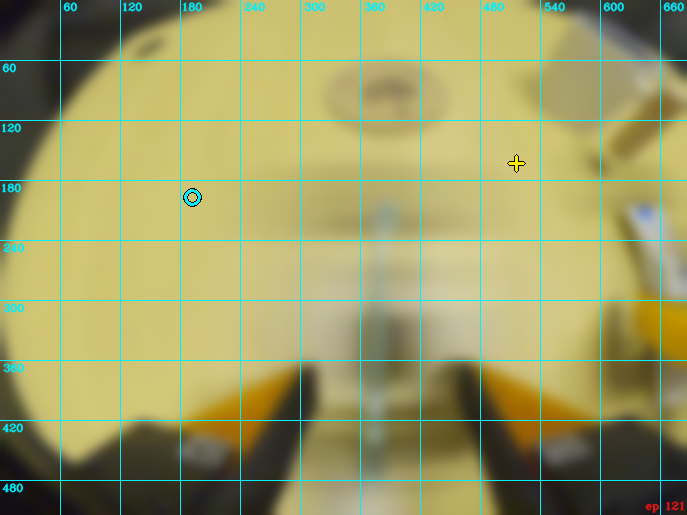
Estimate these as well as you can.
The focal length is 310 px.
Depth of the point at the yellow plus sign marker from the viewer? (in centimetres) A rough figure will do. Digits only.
17

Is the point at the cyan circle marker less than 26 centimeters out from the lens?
yes

